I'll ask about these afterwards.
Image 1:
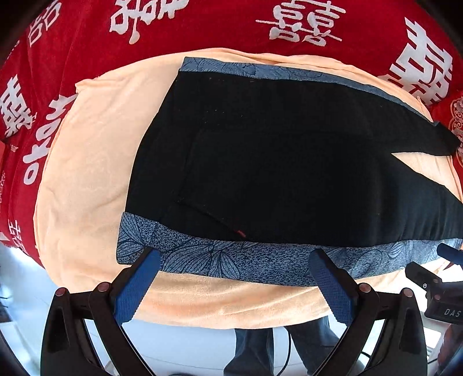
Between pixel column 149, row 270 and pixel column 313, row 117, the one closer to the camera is pixel column 149, row 270.
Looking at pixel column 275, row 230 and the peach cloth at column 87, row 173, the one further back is the peach cloth at column 87, row 173.
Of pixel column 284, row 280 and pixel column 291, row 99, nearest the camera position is pixel column 284, row 280.
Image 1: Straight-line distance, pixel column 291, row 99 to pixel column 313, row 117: 5 centimetres.
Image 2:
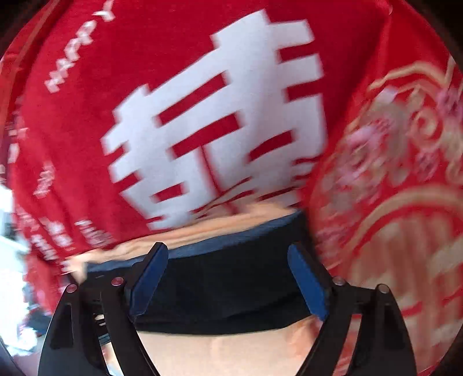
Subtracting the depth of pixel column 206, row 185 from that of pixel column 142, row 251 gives 17 centimetres.
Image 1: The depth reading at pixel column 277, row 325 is 21 centimetres.
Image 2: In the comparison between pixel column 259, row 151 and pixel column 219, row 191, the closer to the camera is pixel column 259, row 151.
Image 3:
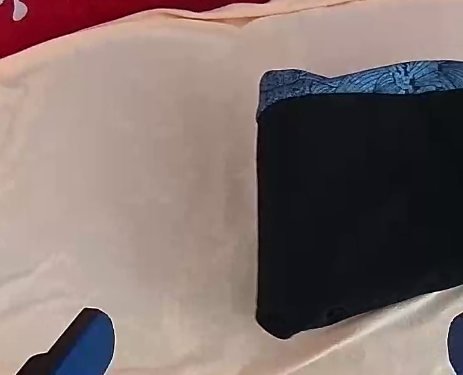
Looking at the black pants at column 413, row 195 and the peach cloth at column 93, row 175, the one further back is the peach cloth.
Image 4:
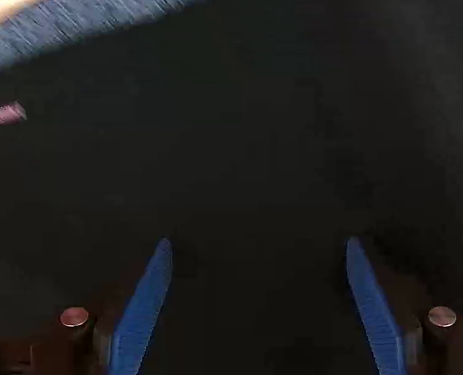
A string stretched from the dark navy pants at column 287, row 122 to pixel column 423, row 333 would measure 10 centimetres.
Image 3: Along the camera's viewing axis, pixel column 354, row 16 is 46 centimetres out.
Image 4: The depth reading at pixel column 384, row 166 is 14 centimetres.
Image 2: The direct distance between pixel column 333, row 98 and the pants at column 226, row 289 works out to 34 centimetres.
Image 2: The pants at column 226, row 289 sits 28 centimetres from the camera.
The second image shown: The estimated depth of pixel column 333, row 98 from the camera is 17 centimetres.
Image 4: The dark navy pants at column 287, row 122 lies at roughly 15 centimetres from the camera.
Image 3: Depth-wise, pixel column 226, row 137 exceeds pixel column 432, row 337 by 12 centimetres.
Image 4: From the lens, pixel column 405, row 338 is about 8 centimetres away.
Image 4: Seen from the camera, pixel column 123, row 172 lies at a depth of 16 centimetres.
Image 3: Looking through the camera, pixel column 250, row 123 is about 44 centimetres away.
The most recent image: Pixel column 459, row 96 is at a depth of 14 centimetres.
